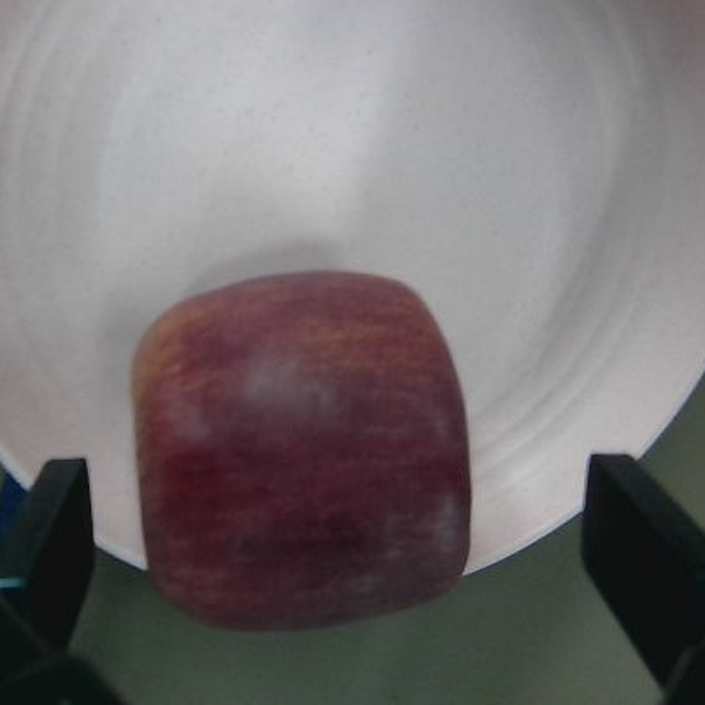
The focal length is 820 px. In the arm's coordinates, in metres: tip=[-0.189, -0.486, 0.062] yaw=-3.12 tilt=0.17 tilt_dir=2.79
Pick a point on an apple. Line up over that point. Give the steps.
Apple: pixel (299, 402)
Spot straight below the gripper: (334, 480)
Offset right in the image ≈ -0.008 m
Offset up in the image ≈ 0.018 m
Image right, in the arm's axes = (cos(yaw), sin(yaw)) = (cos(-3.12), sin(-3.12)) = (-1.000, -0.022)
Image up, in the arm's axes = (-sin(yaw), cos(yaw)) = (0.022, -1.000)
Move = offset right × image right + offset up × image up = -0.008 × (-1.000, -0.022) + 0.018 × (0.022, -1.000) = (0.008, -0.018) m
Target = tip + move = (-0.189, -0.486) + (0.008, -0.018) = (-0.181, -0.504) m
Length of the move = √(0.008² + (-0.018)²) = 0.01970 m
Lined up before the move (within 0.02 m)? 0.01970 < 0.02, so yes
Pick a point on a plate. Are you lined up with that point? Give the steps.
Plate: pixel (465, 81)
Spot straight below the gripper: (334, 480)
Offset right in the image ≈ 0.046 m
Offset up in the image ≈ 0.072 m
Image right, in the arm's axes = (cos(yaw), sin(yaw)) = (cos(-3.12), sin(-3.12)) = (-1.000, -0.022)
Image up, in the arm's axes = (-sin(yaw), cos(yaw)) = (0.022, -1.000)
Move = offset right × image right + offset up × image up = 0.046 × (-1.000, -0.022) + 0.072 × (0.022, -1.000) = (-0.044, -0.073) m
Target = tip + move = (-0.189, -0.486) + (-0.044, -0.073) = (-0.233, -0.559) m
Length of the move = √((-0.044)² + (-0.073)²) = 0.085 m
Lined up (within 0.02 m)? 0.085 ≥ 0.02, so no
